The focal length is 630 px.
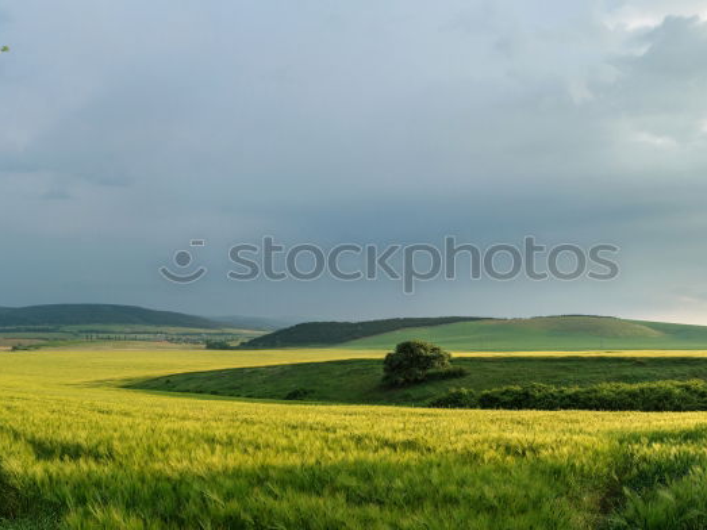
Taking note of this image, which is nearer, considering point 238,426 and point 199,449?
point 199,449

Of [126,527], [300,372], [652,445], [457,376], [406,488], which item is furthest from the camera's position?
[300,372]

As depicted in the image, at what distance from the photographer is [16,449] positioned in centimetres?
1508

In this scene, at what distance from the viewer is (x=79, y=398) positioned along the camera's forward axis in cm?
4348

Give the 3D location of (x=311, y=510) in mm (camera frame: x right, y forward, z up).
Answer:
(-571, 8978, -3455)

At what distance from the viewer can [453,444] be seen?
14.9 m

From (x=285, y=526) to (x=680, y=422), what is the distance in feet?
69.6

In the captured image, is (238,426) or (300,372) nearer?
(238,426)

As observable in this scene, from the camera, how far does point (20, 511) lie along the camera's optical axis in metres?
11.7

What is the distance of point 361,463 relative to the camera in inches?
473

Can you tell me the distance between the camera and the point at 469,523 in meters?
8.10

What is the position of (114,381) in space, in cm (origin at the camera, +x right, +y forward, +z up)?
(-2970, 8112, -1461)

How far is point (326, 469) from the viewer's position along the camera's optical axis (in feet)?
37.7

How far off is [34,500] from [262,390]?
58.4 meters

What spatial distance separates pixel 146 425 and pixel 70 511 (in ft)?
34.8

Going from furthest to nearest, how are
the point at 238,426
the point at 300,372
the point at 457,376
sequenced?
the point at 300,372
the point at 457,376
the point at 238,426

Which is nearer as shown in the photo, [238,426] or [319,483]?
[319,483]

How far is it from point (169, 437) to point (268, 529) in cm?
851

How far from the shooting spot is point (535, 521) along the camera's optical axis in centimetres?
841

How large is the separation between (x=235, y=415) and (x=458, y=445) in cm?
1521

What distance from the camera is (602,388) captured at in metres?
52.4

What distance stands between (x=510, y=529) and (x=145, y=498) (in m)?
5.80

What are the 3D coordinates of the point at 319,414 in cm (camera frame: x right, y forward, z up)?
(-157, 3077, -721)
